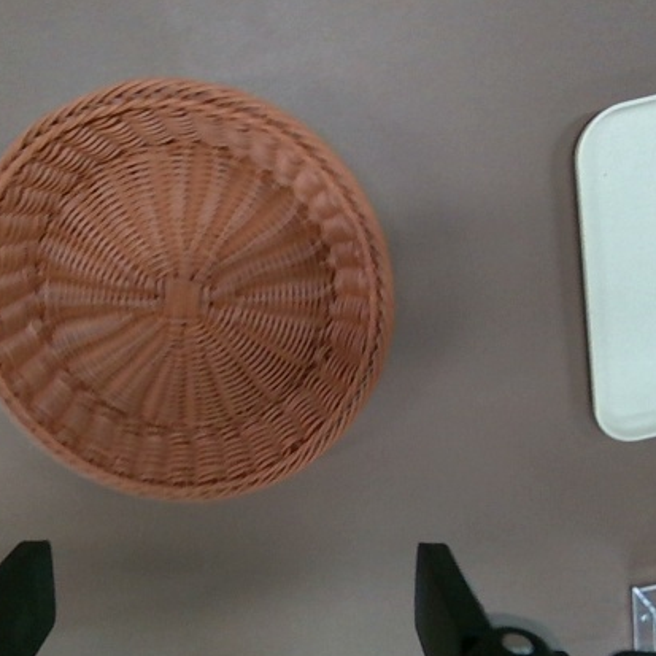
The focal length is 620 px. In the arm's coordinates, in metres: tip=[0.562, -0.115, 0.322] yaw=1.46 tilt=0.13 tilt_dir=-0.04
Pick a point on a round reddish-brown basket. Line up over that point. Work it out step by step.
Round reddish-brown basket: pixel (177, 275)
Spot straight below the gripper: (262, 304)
Error right in the picture ≈ -0.063 m
Error up in the picture ≈ 0.022 m
Picture right, in the arm's axes = (cos(yaw), sin(yaw)) = (cos(1.46), sin(1.46)) = (0.111, 0.994)
Picture up, in the arm's axes = (-sin(yaw), cos(yaw)) = (-0.994, 0.111)
Move = error right × picture right + error up × picture up = -0.063 × (0.111, 0.994) + 0.022 × (-0.994, 0.111) = (-0.029, -0.060) m
Goal = tip + move = (0.562, -0.115) + (-0.029, -0.060) = (0.533, -0.175) m
Distance to move = √((-0.029)² + (-0.060)²) = 0.067 m
Lined up to begin with (within 0.02 m)? 0.067 ≥ 0.02, so no
